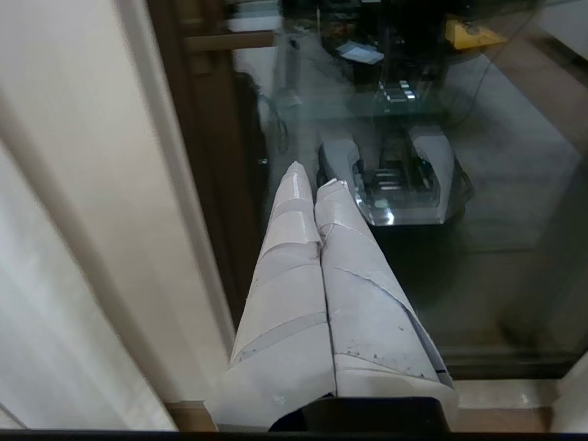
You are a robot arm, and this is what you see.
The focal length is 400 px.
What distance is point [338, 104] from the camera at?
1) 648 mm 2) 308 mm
1) 648 mm
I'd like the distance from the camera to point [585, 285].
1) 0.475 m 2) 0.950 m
2) 0.950 m
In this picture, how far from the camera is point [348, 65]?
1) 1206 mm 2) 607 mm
2) 607 mm
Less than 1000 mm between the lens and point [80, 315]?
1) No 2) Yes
2) Yes
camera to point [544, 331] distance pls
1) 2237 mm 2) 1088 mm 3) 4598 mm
2) 1088 mm
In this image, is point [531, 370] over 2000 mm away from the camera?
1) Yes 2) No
2) No
